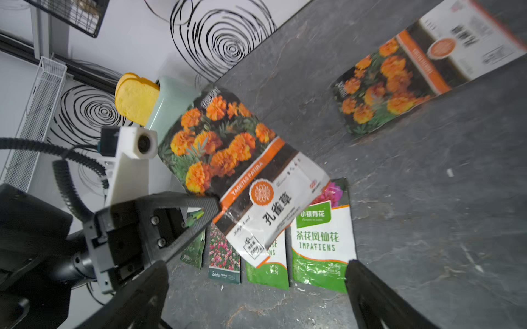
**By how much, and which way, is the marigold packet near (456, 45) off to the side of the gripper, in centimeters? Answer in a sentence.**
For the fingers to line up with the marigold packet near (456, 45), the hand should shift 23.6 centimeters right.

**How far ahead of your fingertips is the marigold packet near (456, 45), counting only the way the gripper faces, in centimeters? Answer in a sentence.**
The approach depth from the fingertips to the marigold packet near (456, 45) is about 19.6 centimeters.

